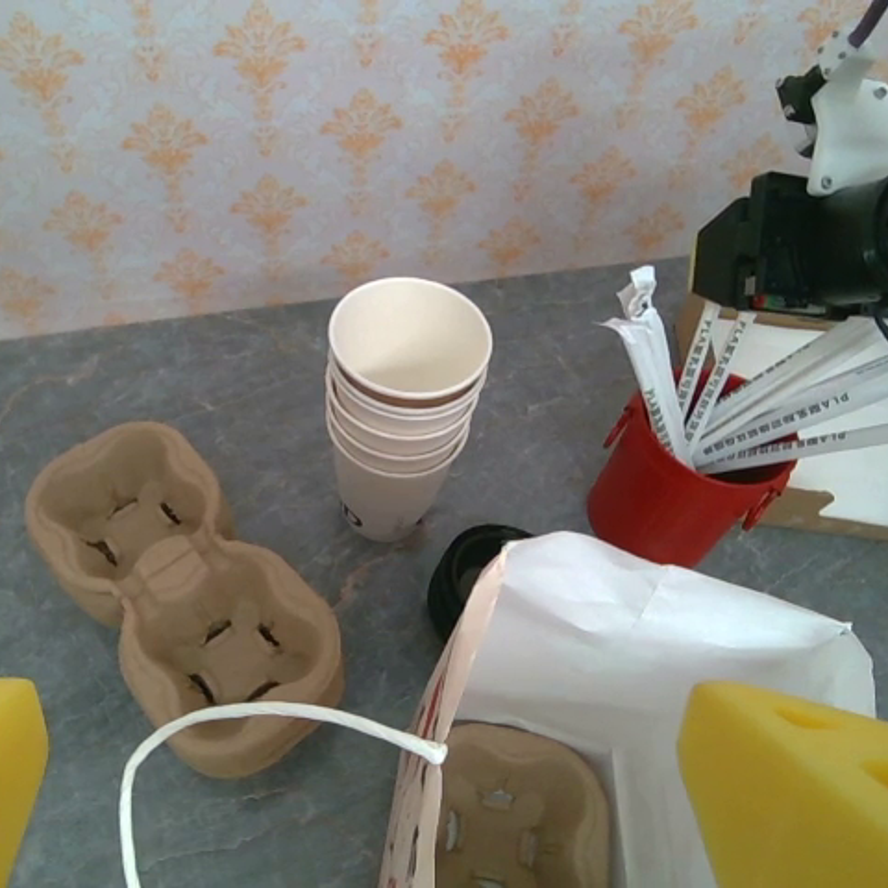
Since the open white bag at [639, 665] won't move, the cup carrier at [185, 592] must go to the right in the image to meet it.
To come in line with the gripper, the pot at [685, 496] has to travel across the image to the left.
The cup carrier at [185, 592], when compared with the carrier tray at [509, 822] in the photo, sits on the left.
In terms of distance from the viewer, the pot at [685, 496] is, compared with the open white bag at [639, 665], farther.
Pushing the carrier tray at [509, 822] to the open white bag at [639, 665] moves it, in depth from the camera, closer
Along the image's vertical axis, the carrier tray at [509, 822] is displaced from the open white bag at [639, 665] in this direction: down.
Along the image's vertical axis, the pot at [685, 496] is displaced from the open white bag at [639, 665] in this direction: up.
